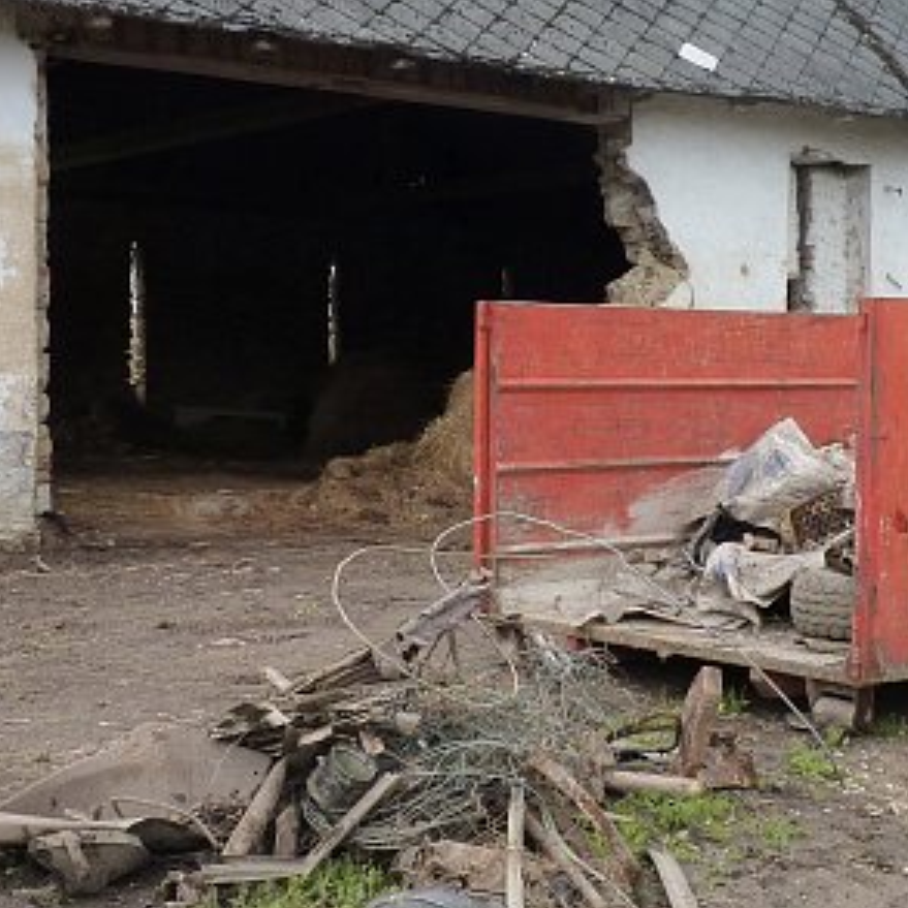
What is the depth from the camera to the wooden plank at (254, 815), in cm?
537.1
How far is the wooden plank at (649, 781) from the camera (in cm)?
626.2
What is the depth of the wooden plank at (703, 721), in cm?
662.9
